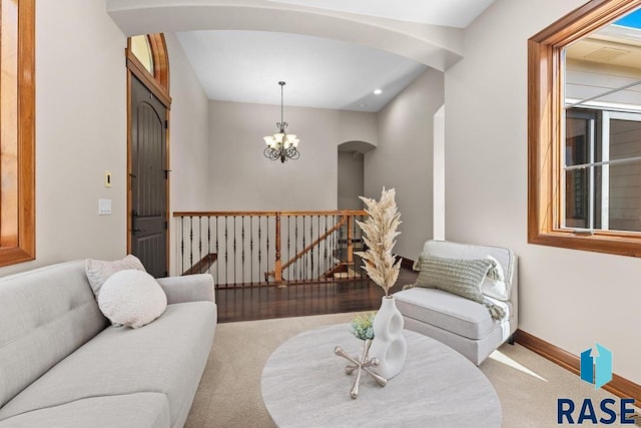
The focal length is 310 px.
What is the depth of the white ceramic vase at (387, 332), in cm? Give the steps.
Endpoints: (394, 298), (383, 377)
Physical size ≈ 33.3 cm
Size in pixels = √((394 − 383)² + (377 − 298)²) = 80 px
Distance from the camera = focal length × physical size ÷ size in pixels = 310 × 33.3 ÷ 80 = 129.0 cm
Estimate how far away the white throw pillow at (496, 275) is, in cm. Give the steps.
Endpoints: (494, 257), (494, 298)
Physical size ≈ 32.1 cm
Size in pixels = 298 − 257 = 41 px
Distance from the camera = focal length × physical size ÷ size in pixels = 310 × 32.1 ÷ 41 = 242.7 cm
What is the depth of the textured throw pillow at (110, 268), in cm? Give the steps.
Endpoints: (89, 284), (139, 259)
Physical size ≈ 31.5 cm
Size in pixels = √((139 − 89)² + (284 − 259)²) = 56 px
Distance from the camera = focal length × physical size ÷ size in pixels = 310 × 31.5 ÷ 56 = 174.4 cm
